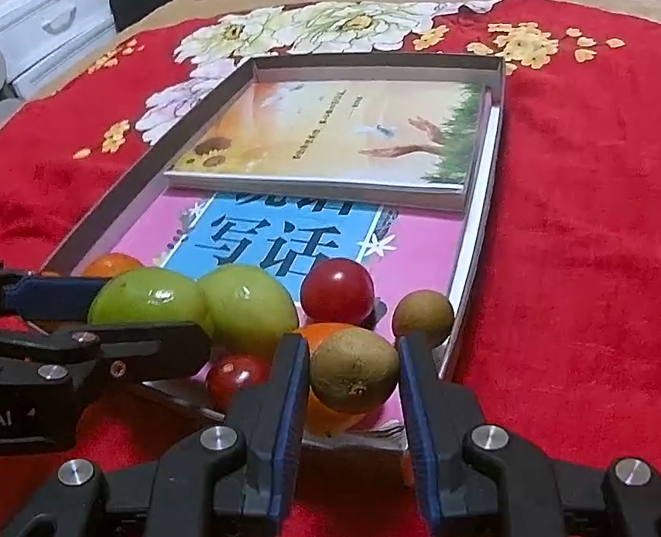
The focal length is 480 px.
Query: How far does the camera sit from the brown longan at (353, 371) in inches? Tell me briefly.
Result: 4.4 in from the camera.
